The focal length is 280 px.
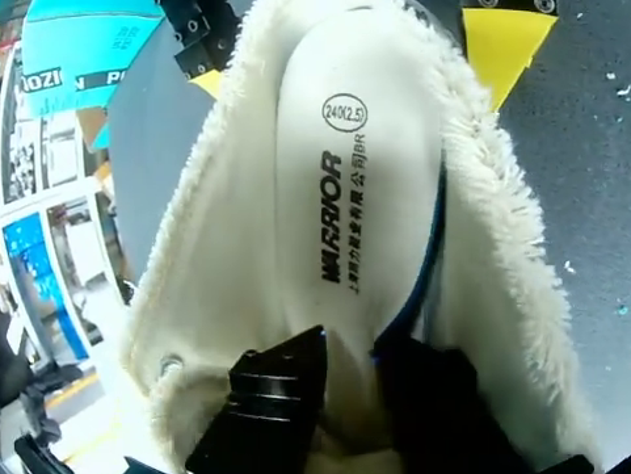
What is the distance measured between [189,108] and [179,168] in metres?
0.051

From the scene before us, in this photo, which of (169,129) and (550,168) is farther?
(169,129)

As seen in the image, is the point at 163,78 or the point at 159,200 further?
the point at 159,200

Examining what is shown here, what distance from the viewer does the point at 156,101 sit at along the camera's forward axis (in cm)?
20.9

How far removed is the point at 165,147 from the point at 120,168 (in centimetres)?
20.3

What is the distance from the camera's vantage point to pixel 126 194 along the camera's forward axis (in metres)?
0.332

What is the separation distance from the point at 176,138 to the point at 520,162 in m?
0.227

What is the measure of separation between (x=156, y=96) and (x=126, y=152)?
136 mm

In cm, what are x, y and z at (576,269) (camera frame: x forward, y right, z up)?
(6.6, 9.2, -1.3)

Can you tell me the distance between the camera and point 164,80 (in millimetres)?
192

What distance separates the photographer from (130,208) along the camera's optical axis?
1.083ft

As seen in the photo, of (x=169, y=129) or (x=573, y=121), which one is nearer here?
(x=573, y=121)

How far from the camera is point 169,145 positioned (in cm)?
20.7

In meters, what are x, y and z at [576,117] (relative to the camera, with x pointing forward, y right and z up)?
(0.053, 0.083, 0.039)

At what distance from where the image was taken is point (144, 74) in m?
0.220

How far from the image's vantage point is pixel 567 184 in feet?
0.203

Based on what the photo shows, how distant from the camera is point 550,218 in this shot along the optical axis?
69 mm

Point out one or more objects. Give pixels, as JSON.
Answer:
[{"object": "white insole", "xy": [349, 171]}]
